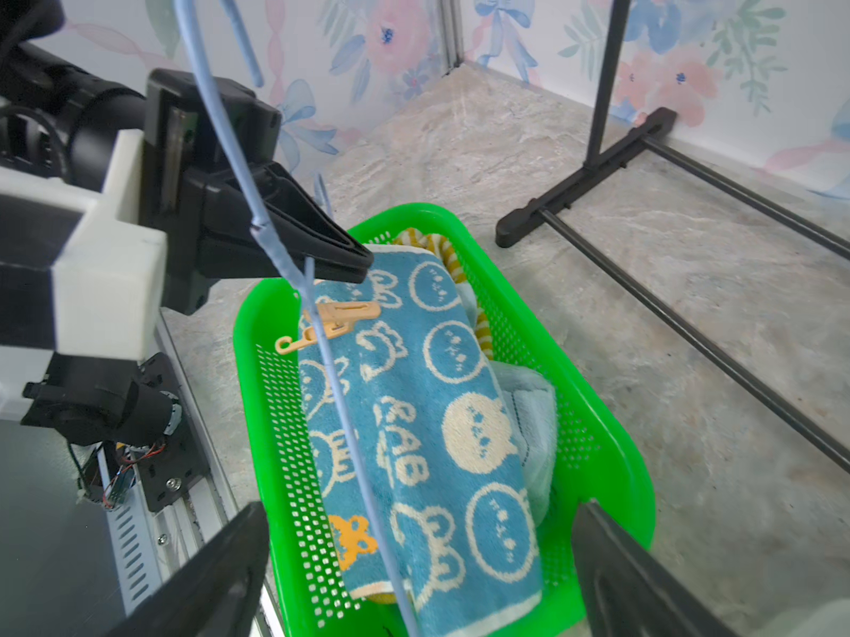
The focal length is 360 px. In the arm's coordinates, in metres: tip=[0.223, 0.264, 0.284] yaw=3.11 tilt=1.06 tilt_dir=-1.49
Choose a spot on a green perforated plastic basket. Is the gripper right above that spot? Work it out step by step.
Green perforated plastic basket: at (601, 470)
Where the gripper would land: (474, 550)
Offset right in the picture ~ 0.093 m
Offset up in the picture ~ 0.052 m
Picture right, in the arm's axes = (cos(yaw), sin(yaw)) = (cos(3.11), sin(3.11)) = (-1.000, 0.032)
Picture up, in the arm's axes = (-sin(yaw), cos(yaw)) = (-0.032, -1.000)
Move = offset right * picture right + offset up * picture up = 0.093 * (-1.000, 0.032) + 0.052 * (-0.032, -1.000) = (-0.095, -0.049) m
New position = tip + move = (0.223, 0.264) + (-0.095, -0.049) = (0.128, 0.215) m
Length of the move = sqrt((-0.095)**2 + (-0.049)**2) = 0.107 m
Lined up (within 0.02 m)? 0.107 >= 0.02, so no
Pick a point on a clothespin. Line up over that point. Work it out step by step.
Clothespin: at (339, 315)
Where the gripper would land: (474, 550)
Offset right in the picture ~ -0.085 m
Offset up in the picture ~ 0.132 m
Picture right, in the arm's axes = (cos(yaw), sin(yaw)) = (cos(3.11), sin(3.11)) = (-1.000, 0.032)
Picture up, in the arm's axes = (-sin(yaw), cos(yaw)) = (-0.032, -1.000)
Move = offset right * picture right + offset up * picture up = -0.085 * (-1.000, 0.032) + 0.132 * (-0.032, -1.000) = (0.081, -0.135) m
New position = tip + move = (0.223, 0.264) + (0.081, -0.135) = (0.304, 0.129) m
Length of the move = sqrt(0.081**2 + (-0.135)**2) = 0.157 m
Lined up already (within 0.02 m)? 0.157 >= 0.02, so no
